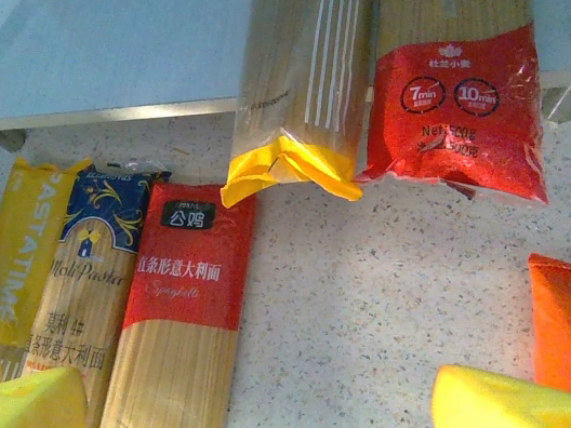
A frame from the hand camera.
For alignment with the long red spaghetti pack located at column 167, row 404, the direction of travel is left.
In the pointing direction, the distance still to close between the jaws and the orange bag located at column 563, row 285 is 11.9 centimetres.
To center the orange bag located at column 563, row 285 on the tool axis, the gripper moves 16.4 centimetres right and 5.2 centimetres down.
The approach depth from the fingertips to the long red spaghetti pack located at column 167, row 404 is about 11.9 centimetres.
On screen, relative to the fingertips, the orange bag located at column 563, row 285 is higher.
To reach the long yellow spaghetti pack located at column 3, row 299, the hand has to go left.
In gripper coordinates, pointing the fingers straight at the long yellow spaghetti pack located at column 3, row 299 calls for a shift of 19.1 centimetres left and 11.6 centimetres down.
